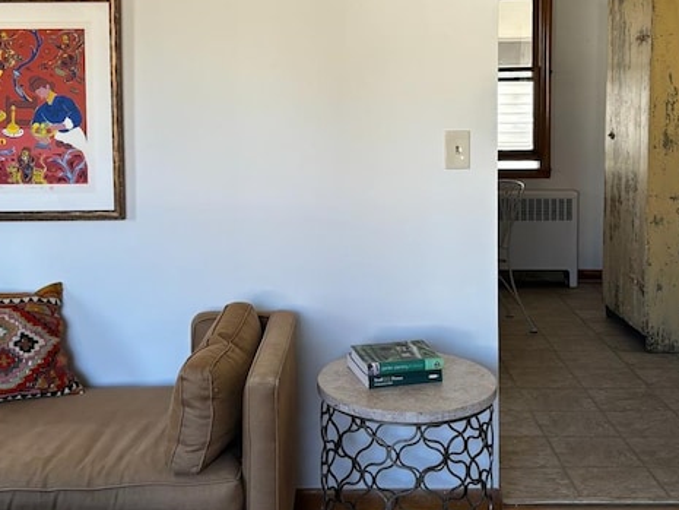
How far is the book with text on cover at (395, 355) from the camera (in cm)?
237.5
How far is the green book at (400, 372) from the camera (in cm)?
232.8
